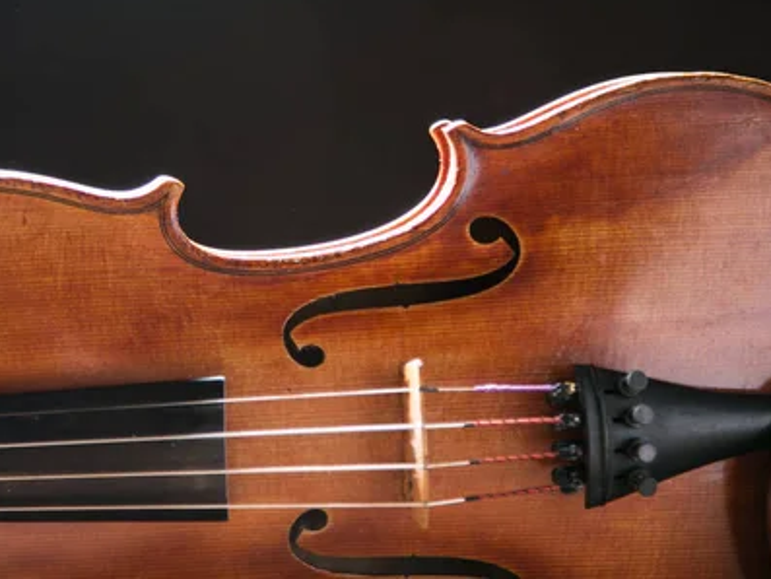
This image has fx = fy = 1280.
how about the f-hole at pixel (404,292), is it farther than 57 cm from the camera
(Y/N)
N
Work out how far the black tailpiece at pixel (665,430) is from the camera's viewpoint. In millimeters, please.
Close to 362 mm.
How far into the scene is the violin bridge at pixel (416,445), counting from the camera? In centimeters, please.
That's 36.8 cm.
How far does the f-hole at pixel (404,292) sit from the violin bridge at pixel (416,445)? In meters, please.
They're about 0.044 m apart.
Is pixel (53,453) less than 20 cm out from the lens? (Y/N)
N
